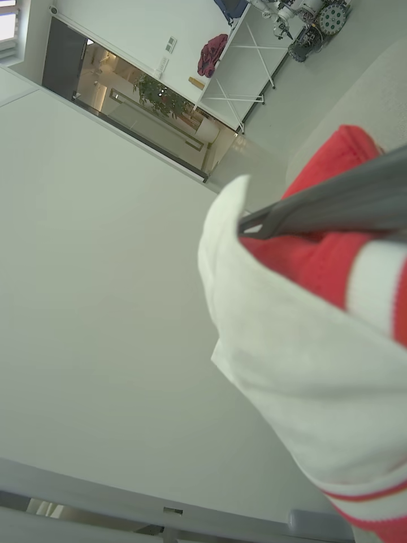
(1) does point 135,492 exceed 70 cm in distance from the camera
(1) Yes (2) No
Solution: (2) No
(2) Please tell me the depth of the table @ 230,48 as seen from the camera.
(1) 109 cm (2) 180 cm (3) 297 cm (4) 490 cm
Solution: (3) 297 cm
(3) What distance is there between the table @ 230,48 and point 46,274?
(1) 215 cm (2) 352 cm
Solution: (2) 352 cm
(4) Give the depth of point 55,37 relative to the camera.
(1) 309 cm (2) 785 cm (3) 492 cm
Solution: (1) 309 cm
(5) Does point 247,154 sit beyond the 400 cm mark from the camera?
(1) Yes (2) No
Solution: (2) No
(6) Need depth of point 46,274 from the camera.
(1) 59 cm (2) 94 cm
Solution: (1) 59 cm
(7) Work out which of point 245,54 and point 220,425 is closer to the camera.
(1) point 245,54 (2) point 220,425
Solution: (2) point 220,425
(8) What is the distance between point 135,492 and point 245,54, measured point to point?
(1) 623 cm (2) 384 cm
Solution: (2) 384 cm
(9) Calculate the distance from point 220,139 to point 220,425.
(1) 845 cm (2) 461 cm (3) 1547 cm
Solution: (2) 461 cm
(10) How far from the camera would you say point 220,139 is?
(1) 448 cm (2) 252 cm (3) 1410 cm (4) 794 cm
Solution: (1) 448 cm
